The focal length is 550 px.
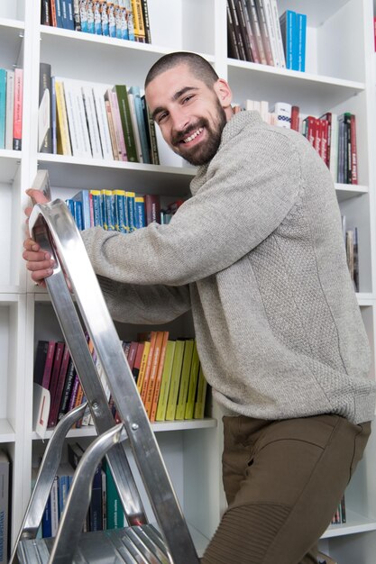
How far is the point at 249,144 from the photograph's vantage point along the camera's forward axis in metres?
1.09

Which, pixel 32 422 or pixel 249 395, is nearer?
pixel 249 395

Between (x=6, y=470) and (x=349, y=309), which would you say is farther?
(x=6, y=470)

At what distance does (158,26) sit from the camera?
6.29ft

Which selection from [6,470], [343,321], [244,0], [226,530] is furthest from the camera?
[244,0]

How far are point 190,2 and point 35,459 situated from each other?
5.12 feet

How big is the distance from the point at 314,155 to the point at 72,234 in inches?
23.7

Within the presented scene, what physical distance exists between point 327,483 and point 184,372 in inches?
26.6

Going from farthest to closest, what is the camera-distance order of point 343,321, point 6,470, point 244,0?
point 244,0
point 6,470
point 343,321

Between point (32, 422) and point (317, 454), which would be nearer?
point (317, 454)

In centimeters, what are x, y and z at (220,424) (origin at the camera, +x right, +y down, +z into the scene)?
(9, 40, 154)

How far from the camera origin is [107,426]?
3.41 feet

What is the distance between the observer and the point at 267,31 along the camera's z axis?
5.93ft

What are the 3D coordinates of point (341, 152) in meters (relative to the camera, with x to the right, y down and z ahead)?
(0.52, -0.44, 1.88)

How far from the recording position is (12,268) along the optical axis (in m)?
1.62

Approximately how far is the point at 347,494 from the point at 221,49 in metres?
1.48

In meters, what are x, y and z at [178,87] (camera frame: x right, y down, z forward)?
(-0.02, -0.46, 1.32)

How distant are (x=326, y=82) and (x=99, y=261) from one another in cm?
113

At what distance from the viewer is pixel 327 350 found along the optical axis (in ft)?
3.43

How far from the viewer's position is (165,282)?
42.3 inches

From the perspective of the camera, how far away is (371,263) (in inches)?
70.6

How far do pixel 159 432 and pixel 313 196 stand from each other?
104 centimetres

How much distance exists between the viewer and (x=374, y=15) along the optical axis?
2.11 metres
